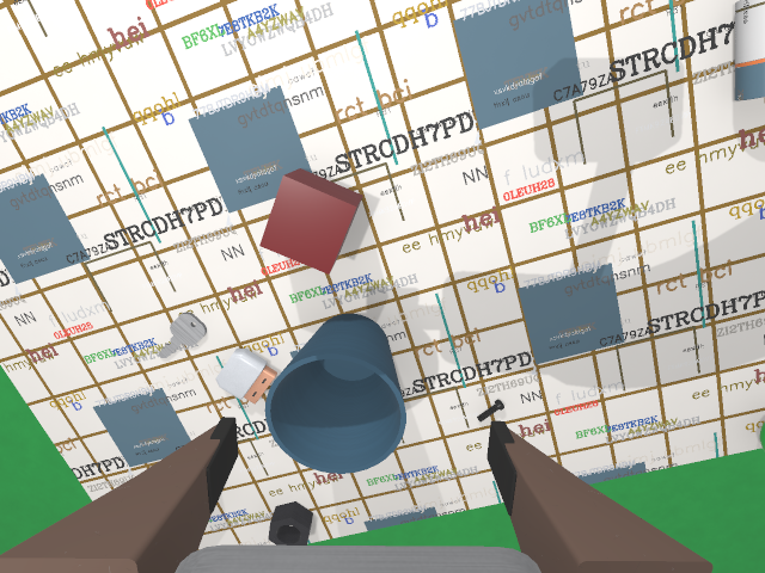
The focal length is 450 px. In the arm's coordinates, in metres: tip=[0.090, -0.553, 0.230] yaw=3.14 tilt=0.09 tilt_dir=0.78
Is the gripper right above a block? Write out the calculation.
Block: at (310, 220)
Where the gripper would land: (383, 283)
Gap right in the picture: about -0.041 m
Gap up in the picture: about 0.051 m
Picture right, in the arm's axes = (cos(yaw), sin(yaw)) = (cos(3.14), sin(3.14)) = (-1.000, 0.002)
Picture up, in the arm's axes = (-sin(yaw), cos(yaw)) = (-0.002, -1.000)
Move = gap right * picture right + gap up * picture up = -0.041 * (-1.000, 0.002) + 0.051 * (-0.002, -1.000) = (0.041, -0.051) m
Target = tip + move = (0.090, -0.553) + (0.041, -0.051) = (0.131, -0.604) m
Distance to move = sqrt(0.041^2 + (-0.051)^2) = 0.065 m
Lined up (within 0.02 m)? 0.065 >= 0.02, so no
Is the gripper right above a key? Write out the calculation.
Key: at (184, 333)
Where the gripper would land: (383, 283)
Gap right in the picture: about -0.142 m
Gap up in the picture: about -0.044 m
Picture right, in the arm's axes = (cos(yaw), sin(yaw)) = (cos(3.14), sin(3.14)) = (-1.000, 0.002)
Picture up, in the arm's axes = (-sin(yaw), cos(yaw)) = (-0.002, -1.000)
Move = gap right * picture right + gap up * picture up = -0.142 * (-1.000, 0.002) + (-0.044) * (-0.002, -1.000) = (0.142, 0.044) m
Target = tip + move = (0.090, -0.553) + (0.142, 0.044) = (0.232, -0.509) m
Distance to move = sqrt(0.142^2 + 0.044^2) = 0.149 m
Lined up (within 0.02 m)? 0.149 >= 0.02, so no
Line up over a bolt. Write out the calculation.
Bolt: at (491, 411)
Where the gripper would land: (383, 283)
Gap right in the picture: about 0.083 m
Gap up in the picture: about -0.094 m
Picture right, in the arm's axes = (cos(yaw), sin(yaw)) = (cos(3.14), sin(3.14)) = (-1.000, 0.002)
Picture up, in the arm's axes = (-sin(yaw), cos(yaw)) = (-0.002, -1.000)
Move = gap right * picture right + gap up * picture up = 0.083 * (-1.000, 0.002) + (-0.094) * (-0.002, -1.000) = (-0.083, 0.094) m
Target = tip + move = (0.090, -0.553) + (-0.083, 0.094) = (0.007, -0.459) m
Distance to move = sqrt((-0.083)^2 + 0.094^2) = 0.125 m
Lined up to begin with (within 0.02 m)? 0.125 >= 0.02, so no
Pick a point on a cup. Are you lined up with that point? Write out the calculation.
Cup: at (338, 399)
Where the gripper would land: (383, 283)
Gap right in the picture: about -0.028 m
Gap up in the picture: about -0.077 m
Picture right, in the arm's axes = (cos(yaw), sin(yaw)) = (cos(3.14), sin(3.14)) = (-1.000, 0.002)
Picture up, in the arm's axes = (-sin(yaw), cos(yaw)) = (-0.002, -1.000)
Move = gap right * picture right + gap up * picture up = -0.028 * (-1.000, 0.002) + (-0.077) * (-0.002, -1.000) = (0.028, 0.077) m
Target = tip + move = (0.090, -0.553) + (0.028, 0.077) = (0.118, -0.476) m
Distance to move = sqrt(0.028^2 + 0.077^2) = 0.082 m
Lined up (within 0.02 m)? 0.082 >= 0.02, so no
